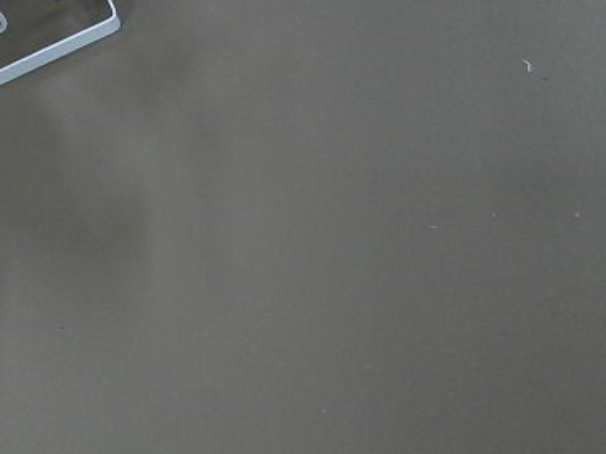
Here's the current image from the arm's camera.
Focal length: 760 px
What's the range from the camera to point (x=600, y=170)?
Roughly 42 centimeters.
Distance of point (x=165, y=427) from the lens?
Roughly 38 centimeters.
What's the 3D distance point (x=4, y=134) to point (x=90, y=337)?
Roughly 12 centimeters.
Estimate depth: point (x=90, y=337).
Roughly 39 centimeters.
